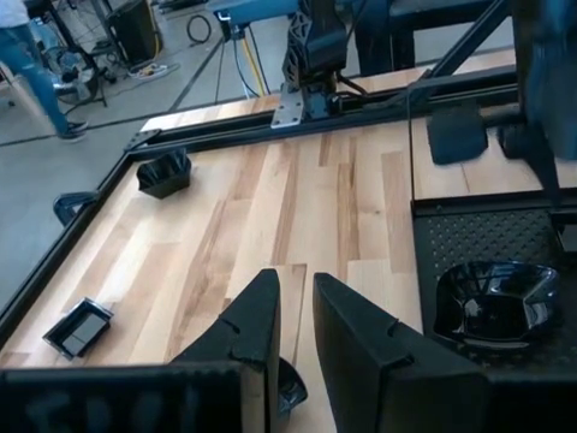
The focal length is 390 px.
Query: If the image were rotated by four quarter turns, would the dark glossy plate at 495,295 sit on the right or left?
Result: right
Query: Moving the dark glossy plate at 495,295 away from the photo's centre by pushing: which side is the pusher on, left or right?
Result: left
